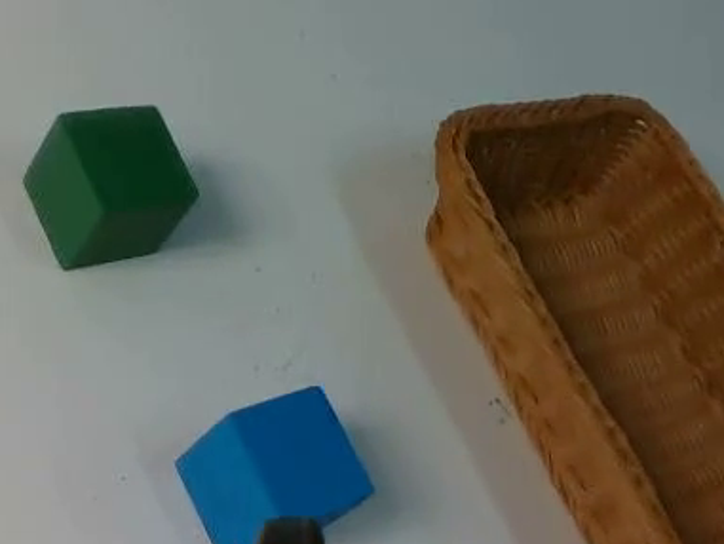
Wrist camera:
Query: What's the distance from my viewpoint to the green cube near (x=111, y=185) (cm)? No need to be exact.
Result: ~49cm
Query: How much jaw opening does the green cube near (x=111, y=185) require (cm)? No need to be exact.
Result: ~7cm
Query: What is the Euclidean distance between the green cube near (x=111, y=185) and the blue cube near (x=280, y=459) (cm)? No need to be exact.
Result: ~13cm
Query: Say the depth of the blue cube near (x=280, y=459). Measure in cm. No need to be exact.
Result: ~46cm
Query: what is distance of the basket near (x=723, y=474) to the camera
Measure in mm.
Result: ~649mm
